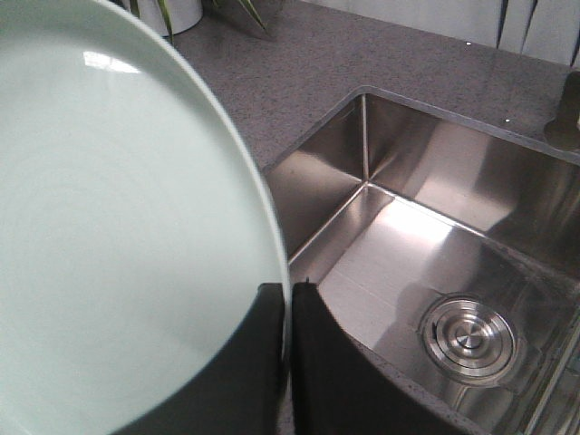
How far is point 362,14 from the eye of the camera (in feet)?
2.73

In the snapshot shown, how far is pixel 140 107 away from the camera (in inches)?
5.78

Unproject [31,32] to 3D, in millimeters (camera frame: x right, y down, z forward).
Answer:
(-84, -56, 148)

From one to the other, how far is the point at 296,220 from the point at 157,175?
1.833 feet

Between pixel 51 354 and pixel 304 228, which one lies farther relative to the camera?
pixel 304 228

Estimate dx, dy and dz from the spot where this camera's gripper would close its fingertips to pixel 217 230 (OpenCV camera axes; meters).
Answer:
(-0.024, -0.021, 0.026)

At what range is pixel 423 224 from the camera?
738 mm

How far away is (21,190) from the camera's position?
0.531ft

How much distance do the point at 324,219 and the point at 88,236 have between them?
0.62 m

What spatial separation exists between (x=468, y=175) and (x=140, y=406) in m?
0.59

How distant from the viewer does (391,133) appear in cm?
70.0

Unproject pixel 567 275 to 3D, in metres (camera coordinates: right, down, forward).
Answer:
(0.392, 0.103, 0.632)

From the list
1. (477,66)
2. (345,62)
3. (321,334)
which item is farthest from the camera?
(345,62)

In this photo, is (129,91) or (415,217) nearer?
(129,91)

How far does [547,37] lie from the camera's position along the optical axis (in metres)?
0.64

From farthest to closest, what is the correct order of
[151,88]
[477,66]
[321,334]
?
[477,66], [151,88], [321,334]

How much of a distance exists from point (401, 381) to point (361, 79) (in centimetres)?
46.8

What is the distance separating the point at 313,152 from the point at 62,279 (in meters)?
0.52

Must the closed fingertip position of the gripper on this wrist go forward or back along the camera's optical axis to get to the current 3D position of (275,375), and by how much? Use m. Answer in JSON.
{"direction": "back", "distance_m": 0.044}

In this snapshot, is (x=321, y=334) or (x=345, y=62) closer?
(x=321, y=334)

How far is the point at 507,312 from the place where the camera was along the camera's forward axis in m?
0.62

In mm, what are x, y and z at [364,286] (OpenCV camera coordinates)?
(116, 129, 683)

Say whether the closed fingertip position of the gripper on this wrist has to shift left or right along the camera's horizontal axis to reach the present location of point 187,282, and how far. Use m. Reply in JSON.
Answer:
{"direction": "left", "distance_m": 0.034}

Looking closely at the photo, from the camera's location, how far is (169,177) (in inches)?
5.83

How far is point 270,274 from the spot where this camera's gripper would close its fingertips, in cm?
2.4

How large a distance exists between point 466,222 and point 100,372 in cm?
65.1

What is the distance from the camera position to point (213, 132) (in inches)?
5.63
